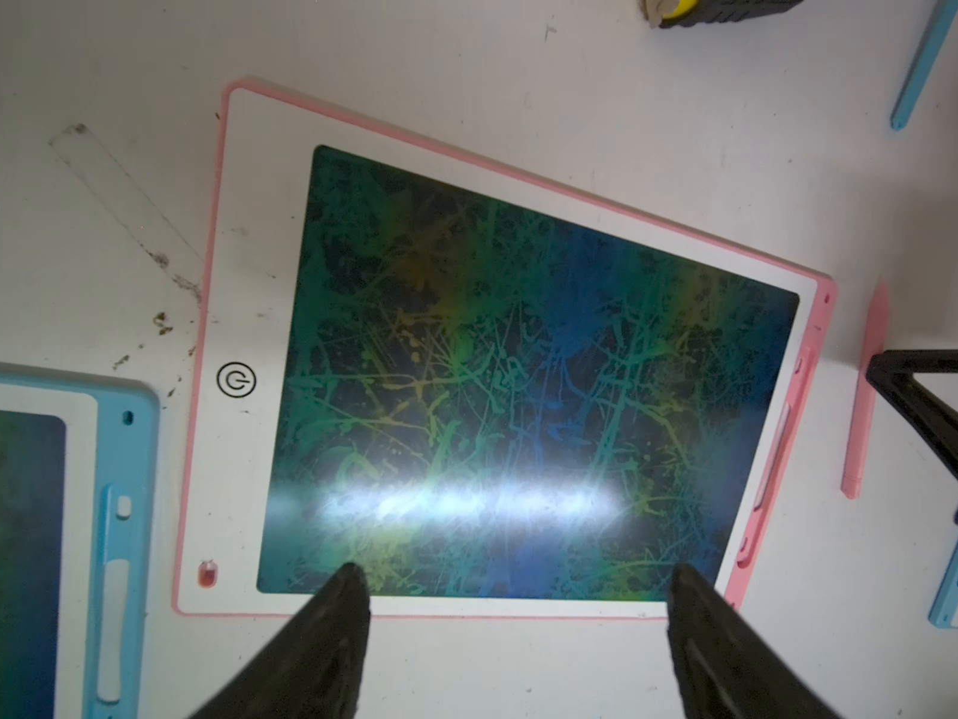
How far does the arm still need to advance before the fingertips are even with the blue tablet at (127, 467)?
About 2.0 in.

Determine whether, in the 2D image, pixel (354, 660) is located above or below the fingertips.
Below.

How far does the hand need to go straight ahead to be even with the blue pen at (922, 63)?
About 7.3 in.

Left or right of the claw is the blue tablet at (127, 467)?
Left.

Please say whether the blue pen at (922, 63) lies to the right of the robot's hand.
Yes.

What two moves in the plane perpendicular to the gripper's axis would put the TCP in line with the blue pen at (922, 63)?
Right 8.2 in, then up 4.8 in.

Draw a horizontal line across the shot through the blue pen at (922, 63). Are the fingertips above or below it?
Below.

